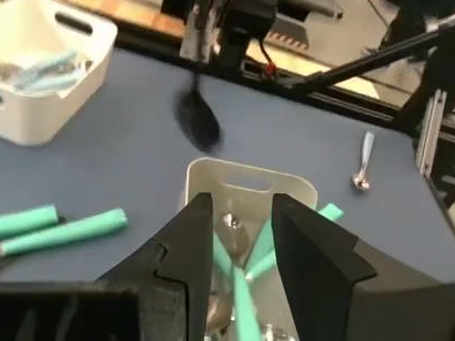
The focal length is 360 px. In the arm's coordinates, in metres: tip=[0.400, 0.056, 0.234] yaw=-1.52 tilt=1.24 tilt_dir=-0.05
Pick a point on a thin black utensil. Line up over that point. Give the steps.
Thin black utensil: at (198, 120)
Going straight down, the gripper lands: below the picture
Offset right in the picture: about 0.033 m
Offset up in the picture: about 0.353 m
Picture right, in the arm's axes = (cos(yaw), sin(yaw)) = (cos(-1.52), sin(-1.52)) = (0.051, -0.999)
Picture up, in the arm's axes = (-sin(yaw), cos(yaw)) = (0.999, 0.051)
Move = offset right * picture right + offset up * picture up = 0.033 * (0.051, -0.999) + 0.353 * (0.999, 0.051) = (0.354, -0.015) m
Goal = tip + move = (0.400, 0.056) + (0.354, -0.015) = (0.754, 0.041) m
Distance to move = sqrt(0.354^2 + (-0.015)^2) = 0.354 m
Already lined up (within 0.02 m)? 0.354 >= 0.02, so no
